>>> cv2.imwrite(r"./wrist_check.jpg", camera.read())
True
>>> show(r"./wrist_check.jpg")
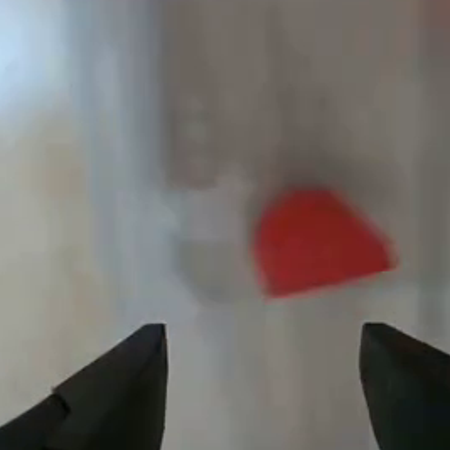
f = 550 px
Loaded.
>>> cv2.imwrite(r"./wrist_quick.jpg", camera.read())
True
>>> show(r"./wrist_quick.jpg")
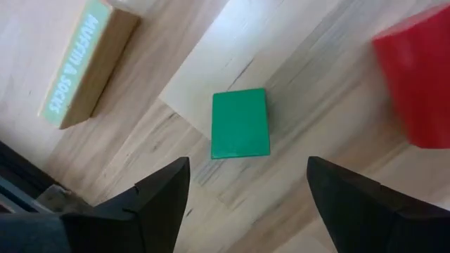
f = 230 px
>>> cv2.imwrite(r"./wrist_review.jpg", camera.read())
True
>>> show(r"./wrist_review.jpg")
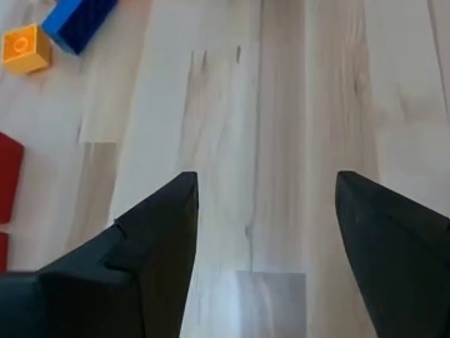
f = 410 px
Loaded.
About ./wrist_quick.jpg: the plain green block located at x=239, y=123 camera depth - 12 cm.
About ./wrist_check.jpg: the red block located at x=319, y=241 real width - 4 cm.
